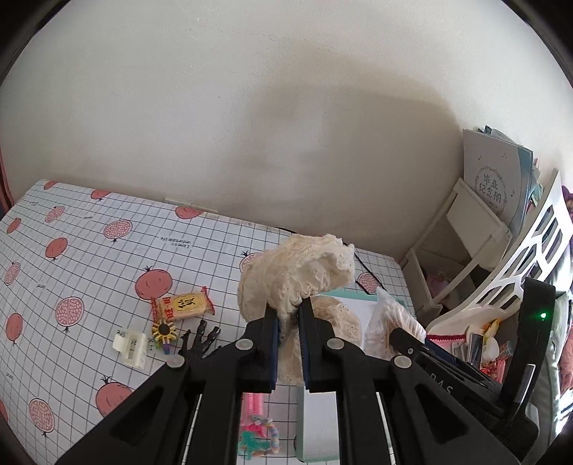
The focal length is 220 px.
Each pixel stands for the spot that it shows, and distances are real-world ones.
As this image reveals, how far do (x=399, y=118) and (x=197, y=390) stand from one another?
544 millimetres

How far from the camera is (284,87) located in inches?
14.32

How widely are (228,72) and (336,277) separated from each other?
45.9cm

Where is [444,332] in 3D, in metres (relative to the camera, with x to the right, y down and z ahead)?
(0.387, 0.209, 0.403)

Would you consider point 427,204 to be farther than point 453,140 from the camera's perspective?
Yes

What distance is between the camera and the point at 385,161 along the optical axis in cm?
46.0

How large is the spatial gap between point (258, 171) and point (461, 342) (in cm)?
69.6

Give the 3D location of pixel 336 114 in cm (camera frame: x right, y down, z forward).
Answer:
(10.8, -27.9, 39.8)

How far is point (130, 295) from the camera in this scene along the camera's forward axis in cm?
30.3

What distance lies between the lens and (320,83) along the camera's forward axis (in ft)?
1.16

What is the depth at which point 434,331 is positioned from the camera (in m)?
0.40

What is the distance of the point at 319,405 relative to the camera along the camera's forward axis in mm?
264

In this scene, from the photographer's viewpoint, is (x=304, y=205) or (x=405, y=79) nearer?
(x=405, y=79)

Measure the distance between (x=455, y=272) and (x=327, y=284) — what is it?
790mm

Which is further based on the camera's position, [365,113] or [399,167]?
[399,167]

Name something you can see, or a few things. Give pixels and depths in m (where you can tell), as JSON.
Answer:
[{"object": "sunflower clip", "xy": [164, 331], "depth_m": 0.250}, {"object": "white clip", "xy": [131, 349], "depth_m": 0.225}, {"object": "cream lace cloth", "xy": [297, 272]}, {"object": "snack packet", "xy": [183, 306], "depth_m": 0.299}]

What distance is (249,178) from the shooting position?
519 mm

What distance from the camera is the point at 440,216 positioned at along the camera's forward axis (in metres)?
0.52
